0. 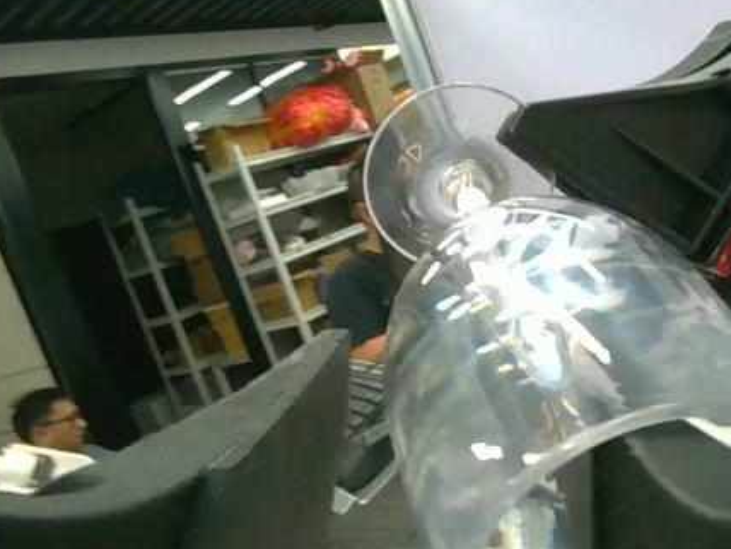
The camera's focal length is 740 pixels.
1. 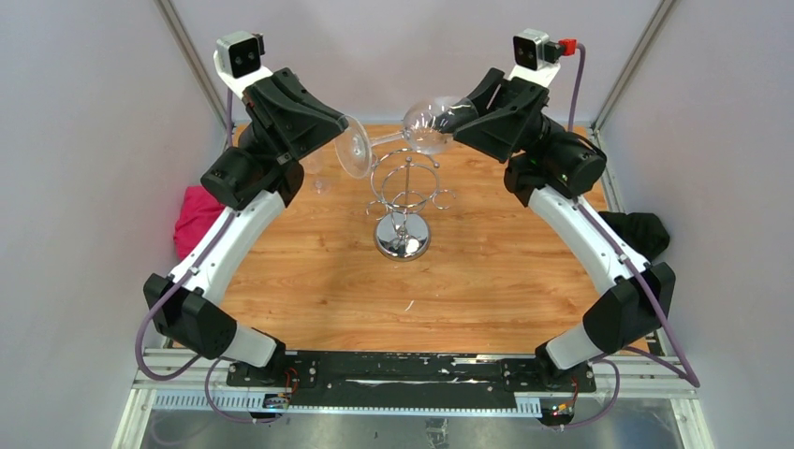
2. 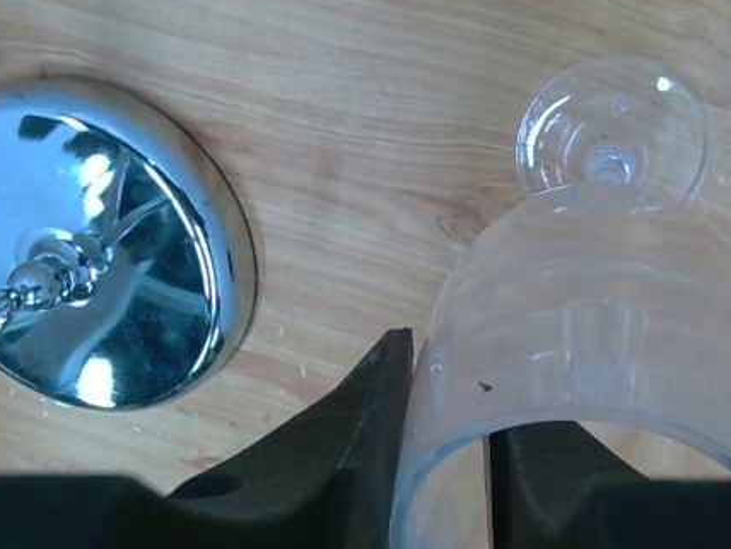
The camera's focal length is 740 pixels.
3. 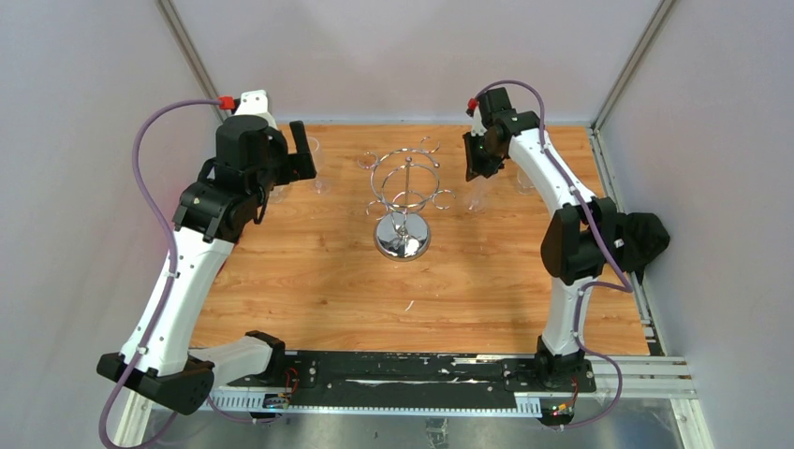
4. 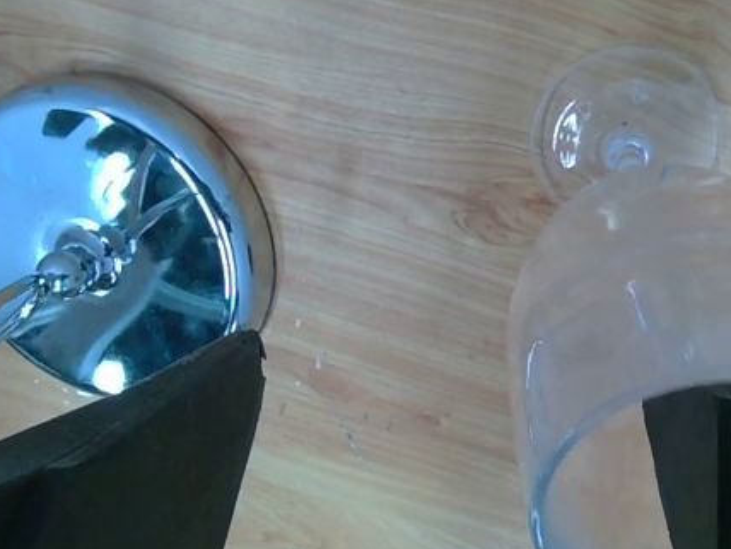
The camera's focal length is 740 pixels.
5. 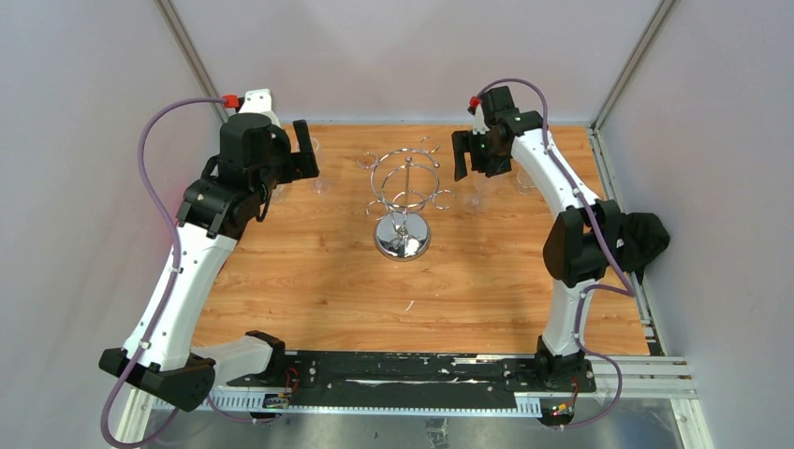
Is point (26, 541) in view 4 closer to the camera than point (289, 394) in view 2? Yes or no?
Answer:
Yes
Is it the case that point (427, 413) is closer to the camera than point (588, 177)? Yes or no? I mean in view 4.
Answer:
No
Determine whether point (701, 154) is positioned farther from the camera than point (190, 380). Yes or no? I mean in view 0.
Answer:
No
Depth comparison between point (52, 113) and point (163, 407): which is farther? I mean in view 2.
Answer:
Point (163, 407)
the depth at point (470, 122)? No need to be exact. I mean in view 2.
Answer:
About 1 foot
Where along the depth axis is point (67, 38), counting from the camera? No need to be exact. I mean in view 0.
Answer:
About 14 feet
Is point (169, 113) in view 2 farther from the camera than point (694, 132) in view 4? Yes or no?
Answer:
Yes
